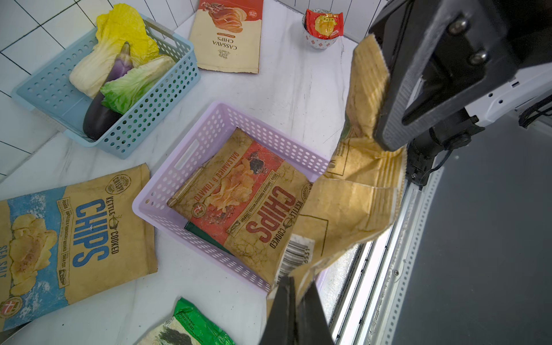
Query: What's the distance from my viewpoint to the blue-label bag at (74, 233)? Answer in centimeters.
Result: 35.3 centimeters
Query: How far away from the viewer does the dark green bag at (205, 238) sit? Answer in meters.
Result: 0.382 meters
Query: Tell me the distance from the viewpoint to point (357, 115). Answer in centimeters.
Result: 11.1 centimeters
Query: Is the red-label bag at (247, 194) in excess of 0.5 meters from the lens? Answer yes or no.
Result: no
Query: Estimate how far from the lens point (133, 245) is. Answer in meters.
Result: 0.355 meters
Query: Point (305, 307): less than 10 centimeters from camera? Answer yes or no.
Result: yes
